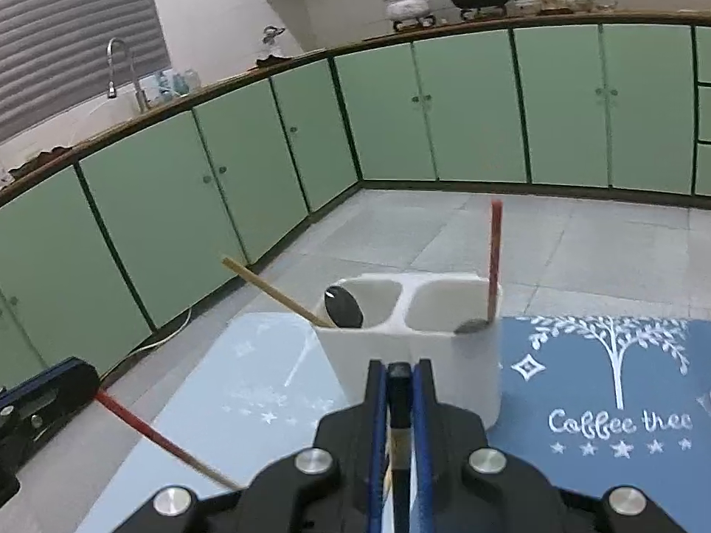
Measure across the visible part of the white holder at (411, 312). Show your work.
Actual span ~ 13.9 cm
Edges: (323, 349), (498, 351)
Apparent span = sqrt((498 - 323)**2 + (351 - 349)**2) = 175 px
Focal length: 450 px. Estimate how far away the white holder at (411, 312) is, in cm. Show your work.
Depth = focal length * actual span / apparent span = 450 * 13.9 / 175 = 35.7 cm
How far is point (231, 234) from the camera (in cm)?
171.4
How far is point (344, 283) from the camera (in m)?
0.405
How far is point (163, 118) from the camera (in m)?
1.388
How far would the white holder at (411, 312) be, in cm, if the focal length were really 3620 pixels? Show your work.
Depth = focal length * actual span / apparent span = 3620 * 13.9 / 175 = 287.5 cm
